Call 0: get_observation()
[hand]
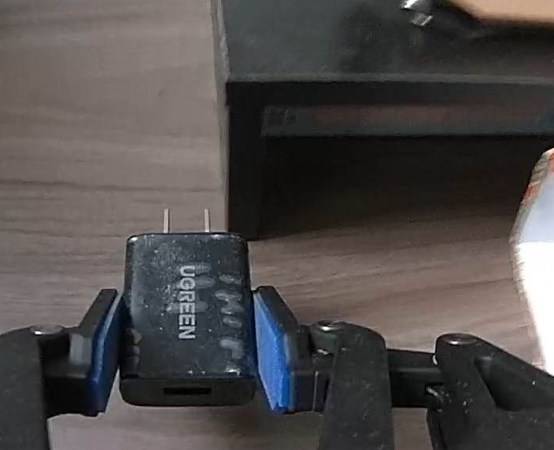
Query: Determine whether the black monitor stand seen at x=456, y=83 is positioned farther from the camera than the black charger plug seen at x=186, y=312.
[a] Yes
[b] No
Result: [a]
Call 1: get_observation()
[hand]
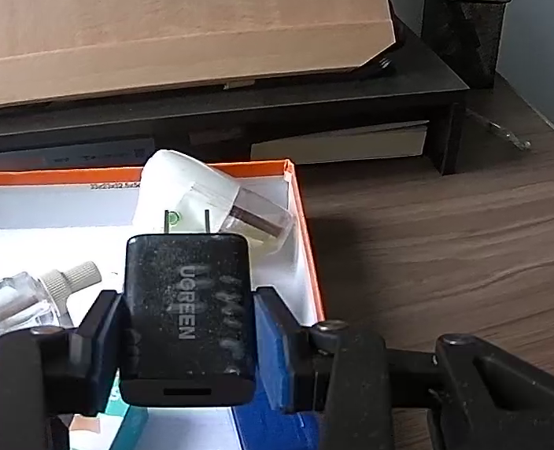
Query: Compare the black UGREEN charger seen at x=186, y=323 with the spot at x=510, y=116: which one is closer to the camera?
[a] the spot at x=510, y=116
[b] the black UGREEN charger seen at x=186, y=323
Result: [b]
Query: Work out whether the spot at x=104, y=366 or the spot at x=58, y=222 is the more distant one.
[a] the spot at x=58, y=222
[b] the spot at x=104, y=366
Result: [a]
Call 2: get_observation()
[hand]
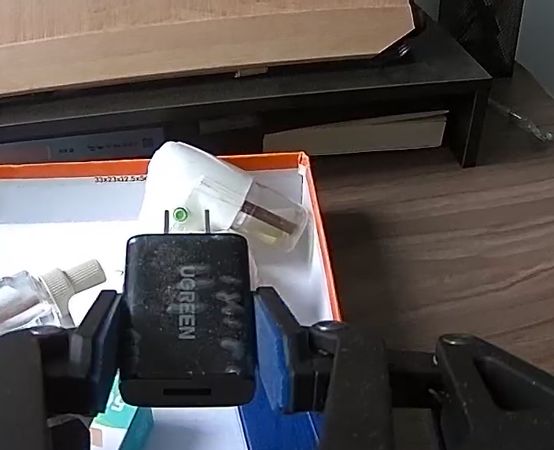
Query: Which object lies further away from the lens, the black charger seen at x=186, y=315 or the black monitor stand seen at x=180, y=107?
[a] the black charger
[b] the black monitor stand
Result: [b]
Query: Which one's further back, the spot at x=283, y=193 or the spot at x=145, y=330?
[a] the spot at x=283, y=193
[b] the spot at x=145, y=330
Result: [a]
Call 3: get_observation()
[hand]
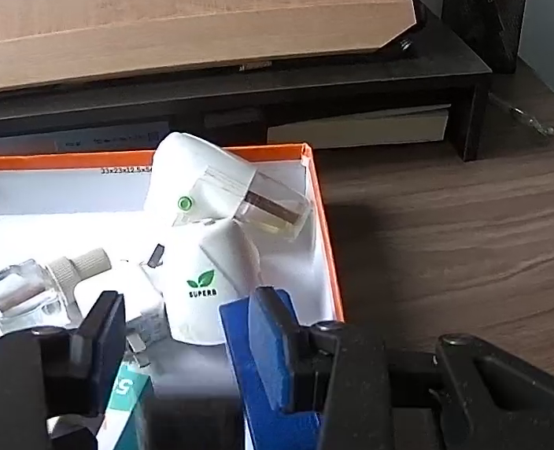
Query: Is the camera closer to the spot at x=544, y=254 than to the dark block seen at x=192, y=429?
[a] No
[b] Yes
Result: [a]
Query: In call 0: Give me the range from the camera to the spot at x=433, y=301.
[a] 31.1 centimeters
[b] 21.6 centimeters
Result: [b]
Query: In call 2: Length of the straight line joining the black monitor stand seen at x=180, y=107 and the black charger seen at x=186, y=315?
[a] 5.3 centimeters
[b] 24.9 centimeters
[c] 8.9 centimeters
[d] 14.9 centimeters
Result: [b]
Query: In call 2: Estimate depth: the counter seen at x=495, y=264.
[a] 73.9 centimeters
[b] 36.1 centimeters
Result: [b]
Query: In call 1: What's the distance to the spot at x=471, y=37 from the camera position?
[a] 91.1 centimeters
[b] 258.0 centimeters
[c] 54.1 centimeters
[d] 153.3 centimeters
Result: [c]
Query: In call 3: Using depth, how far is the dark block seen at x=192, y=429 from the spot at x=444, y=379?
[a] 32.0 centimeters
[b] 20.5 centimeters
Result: [b]
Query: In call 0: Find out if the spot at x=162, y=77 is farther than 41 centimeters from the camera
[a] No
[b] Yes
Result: [a]
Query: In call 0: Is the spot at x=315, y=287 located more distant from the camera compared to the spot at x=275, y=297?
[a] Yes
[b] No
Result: [a]
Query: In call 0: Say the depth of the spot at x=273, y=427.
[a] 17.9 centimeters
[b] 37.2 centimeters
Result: [a]
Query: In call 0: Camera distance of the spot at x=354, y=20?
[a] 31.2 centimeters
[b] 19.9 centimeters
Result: [b]
